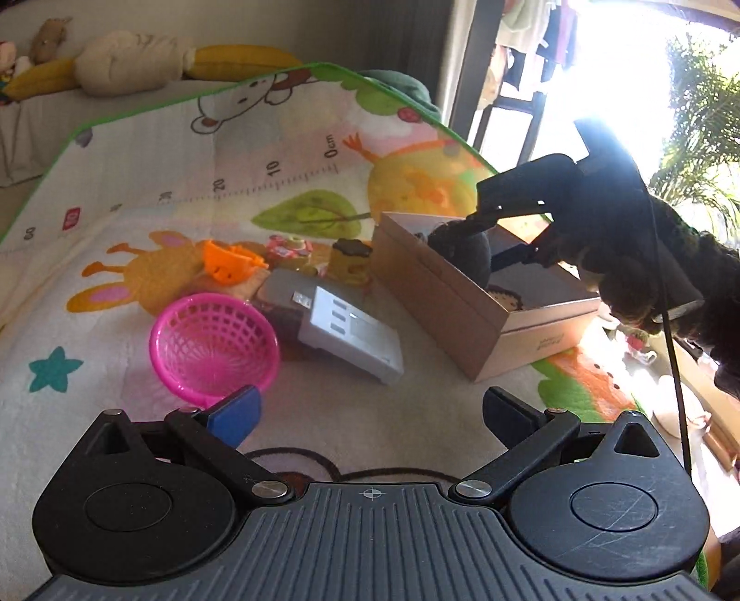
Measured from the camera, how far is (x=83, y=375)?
16.3 centimetres

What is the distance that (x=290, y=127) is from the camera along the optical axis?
0.549m

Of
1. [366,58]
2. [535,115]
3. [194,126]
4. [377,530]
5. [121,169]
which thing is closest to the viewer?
[377,530]

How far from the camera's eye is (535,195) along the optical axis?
0.239m

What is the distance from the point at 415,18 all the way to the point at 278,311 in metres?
1.042

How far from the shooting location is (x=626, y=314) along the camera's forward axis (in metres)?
0.198

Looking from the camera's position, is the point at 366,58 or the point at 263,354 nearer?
the point at 263,354

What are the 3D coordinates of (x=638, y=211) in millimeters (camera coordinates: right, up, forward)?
(182, 64, 178)

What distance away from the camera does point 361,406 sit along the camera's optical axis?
0.226m

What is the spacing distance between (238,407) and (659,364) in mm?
2102

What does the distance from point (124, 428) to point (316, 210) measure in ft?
1.571

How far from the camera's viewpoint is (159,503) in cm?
4.9

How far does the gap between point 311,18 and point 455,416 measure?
1384 millimetres

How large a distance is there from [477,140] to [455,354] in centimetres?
340.1

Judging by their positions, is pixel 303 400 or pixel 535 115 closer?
pixel 303 400

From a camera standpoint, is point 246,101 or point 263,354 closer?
point 263,354

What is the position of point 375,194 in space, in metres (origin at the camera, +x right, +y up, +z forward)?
(0.008, 0.176, 0.531)

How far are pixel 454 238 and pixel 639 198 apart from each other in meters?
0.169

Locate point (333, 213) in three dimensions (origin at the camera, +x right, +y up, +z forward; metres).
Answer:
(-0.057, 0.140, 0.517)

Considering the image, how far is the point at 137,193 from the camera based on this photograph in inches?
19.89

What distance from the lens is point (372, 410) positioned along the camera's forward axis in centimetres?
22.5

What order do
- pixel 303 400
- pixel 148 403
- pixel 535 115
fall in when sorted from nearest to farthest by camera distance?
1. pixel 148 403
2. pixel 303 400
3. pixel 535 115

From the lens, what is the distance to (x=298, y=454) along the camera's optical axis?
18.2 centimetres
